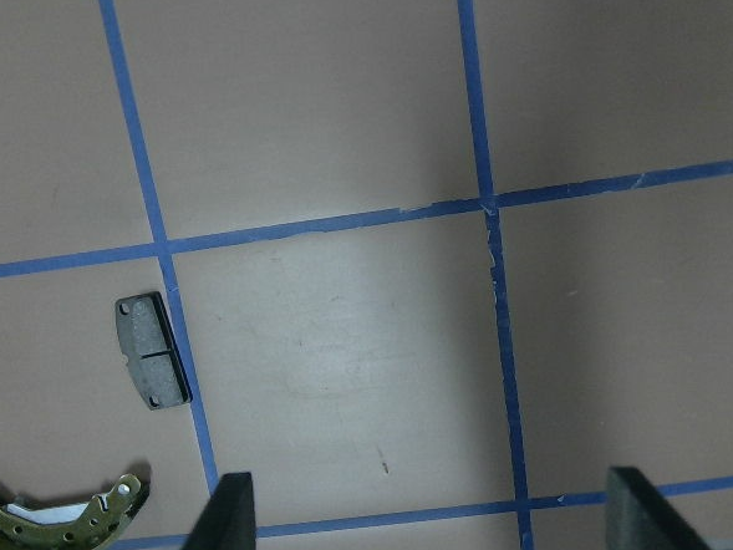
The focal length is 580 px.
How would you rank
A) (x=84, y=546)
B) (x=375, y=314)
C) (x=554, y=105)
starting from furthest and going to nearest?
(x=84, y=546) > (x=375, y=314) > (x=554, y=105)

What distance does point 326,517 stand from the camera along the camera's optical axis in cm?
46.4

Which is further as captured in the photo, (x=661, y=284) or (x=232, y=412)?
(x=232, y=412)

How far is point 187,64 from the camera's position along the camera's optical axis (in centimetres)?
40.1

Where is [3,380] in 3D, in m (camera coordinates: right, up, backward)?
(-0.285, -0.082, -0.458)

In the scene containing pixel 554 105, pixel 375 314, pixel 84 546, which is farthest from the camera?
pixel 84 546

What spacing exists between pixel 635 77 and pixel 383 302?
0.231 metres

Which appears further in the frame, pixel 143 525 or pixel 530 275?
pixel 143 525

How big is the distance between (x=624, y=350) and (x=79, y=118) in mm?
427

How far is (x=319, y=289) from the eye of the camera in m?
0.427

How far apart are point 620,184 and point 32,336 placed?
44.9cm

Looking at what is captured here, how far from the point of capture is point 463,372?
43.2cm

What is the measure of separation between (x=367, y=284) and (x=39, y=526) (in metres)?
0.326

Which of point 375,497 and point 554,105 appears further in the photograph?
point 375,497

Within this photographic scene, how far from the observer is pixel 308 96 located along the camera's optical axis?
0.399 metres

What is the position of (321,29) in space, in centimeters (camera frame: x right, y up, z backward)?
(-3.0, 16.6, -39.0)

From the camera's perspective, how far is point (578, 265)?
0.410 m

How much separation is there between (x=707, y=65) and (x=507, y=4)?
140 millimetres

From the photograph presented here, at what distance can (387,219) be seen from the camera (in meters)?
0.413

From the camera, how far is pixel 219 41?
1.300 feet

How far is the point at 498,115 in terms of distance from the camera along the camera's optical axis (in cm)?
39.3

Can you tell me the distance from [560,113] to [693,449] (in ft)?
0.896

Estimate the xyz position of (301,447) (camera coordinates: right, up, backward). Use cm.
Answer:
(-5.0, -13.5, -45.3)
